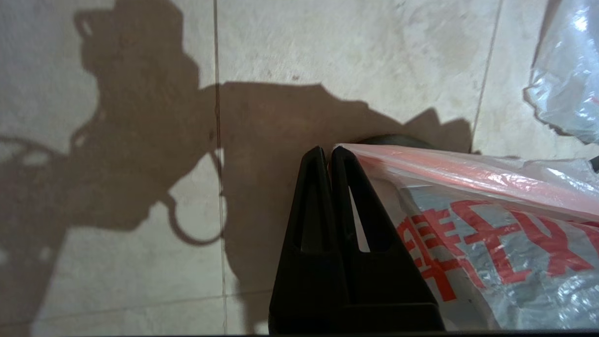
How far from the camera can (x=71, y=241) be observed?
0.328 m

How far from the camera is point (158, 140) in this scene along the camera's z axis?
0.323m

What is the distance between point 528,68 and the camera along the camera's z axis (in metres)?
0.391

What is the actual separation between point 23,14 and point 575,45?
22.01 inches

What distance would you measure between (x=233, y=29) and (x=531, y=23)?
347 mm

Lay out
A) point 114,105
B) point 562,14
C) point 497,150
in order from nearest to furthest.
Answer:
point 114,105
point 562,14
point 497,150

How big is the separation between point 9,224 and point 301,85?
0.323 m

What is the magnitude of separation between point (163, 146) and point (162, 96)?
51 millimetres

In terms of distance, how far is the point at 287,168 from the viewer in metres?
0.363

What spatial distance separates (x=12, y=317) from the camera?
0.334 metres

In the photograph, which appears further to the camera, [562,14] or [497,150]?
[497,150]

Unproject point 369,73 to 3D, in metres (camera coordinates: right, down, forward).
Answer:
(0.077, -0.106, 0.355)

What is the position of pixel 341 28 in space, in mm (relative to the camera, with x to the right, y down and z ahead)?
(44, -149, 338)

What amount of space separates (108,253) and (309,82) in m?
0.285

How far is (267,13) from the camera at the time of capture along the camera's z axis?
1.051 ft

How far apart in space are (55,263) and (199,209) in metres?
0.157

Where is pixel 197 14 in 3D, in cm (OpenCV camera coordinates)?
(-9.9, -14.8, 30.4)

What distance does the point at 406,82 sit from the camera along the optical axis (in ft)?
1.203

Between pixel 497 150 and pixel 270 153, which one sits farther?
pixel 497 150

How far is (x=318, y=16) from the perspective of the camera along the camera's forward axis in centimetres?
33.2

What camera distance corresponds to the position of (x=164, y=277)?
36.3cm

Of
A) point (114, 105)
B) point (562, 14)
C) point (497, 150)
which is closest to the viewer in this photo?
point (114, 105)
